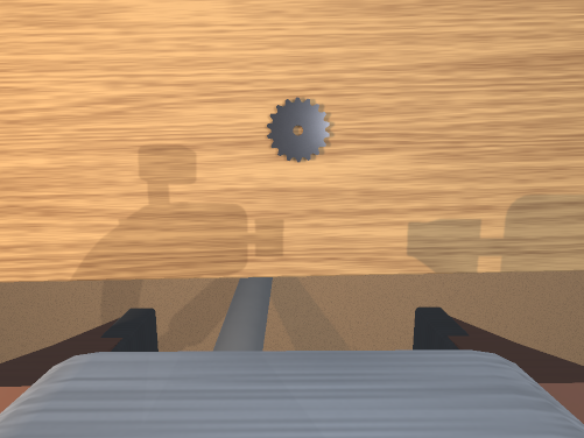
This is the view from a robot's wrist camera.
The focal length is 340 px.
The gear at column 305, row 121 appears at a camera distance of 299mm.
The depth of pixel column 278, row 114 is 297mm.
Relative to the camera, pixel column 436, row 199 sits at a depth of 324mm.
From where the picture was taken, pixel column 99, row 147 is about 313mm away.
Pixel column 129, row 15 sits 288mm from the camera.
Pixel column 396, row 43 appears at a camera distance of 293mm.
